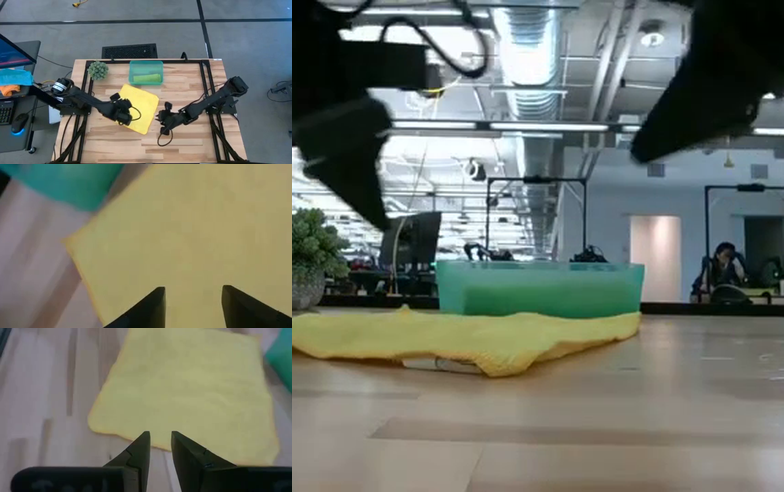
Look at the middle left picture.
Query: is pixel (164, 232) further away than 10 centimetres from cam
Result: Yes.
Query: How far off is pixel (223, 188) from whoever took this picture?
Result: 20.7 centimetres or so.
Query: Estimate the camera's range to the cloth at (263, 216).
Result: The cloth at (263, 216) sits about 18.4 centimetres away.
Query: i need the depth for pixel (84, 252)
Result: It's 26.5 centimetres away.
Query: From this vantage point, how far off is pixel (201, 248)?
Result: Somewhere near 20.1 centimetres.
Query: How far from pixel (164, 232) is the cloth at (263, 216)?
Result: Just about 9.6 centimetres.
